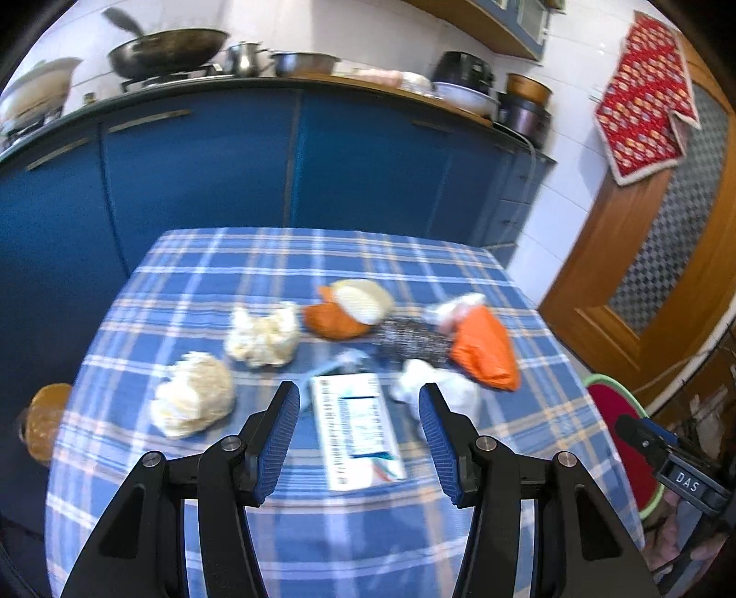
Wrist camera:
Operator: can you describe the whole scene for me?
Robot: a black two-jawed gripper reaches over a table with a blue and white plaid covering, where several crumpled items and a white printed item are lying. behind it there's a kitchen counter with blue cabinets and pots and pans on top. a wooden door with a red patterned cloth hanging by it is on the right.
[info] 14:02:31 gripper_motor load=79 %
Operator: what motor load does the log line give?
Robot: it gives a motor load of 79 %.
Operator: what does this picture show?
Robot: it shows a gripper in front of a plaid-covered table with assorted crumpled items on it, in a kitchen with blue cabinets.
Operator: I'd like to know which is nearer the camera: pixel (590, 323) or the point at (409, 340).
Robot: The point at (409, 340) sits closer.
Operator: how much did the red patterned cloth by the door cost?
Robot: i can't tell its price from a photo.
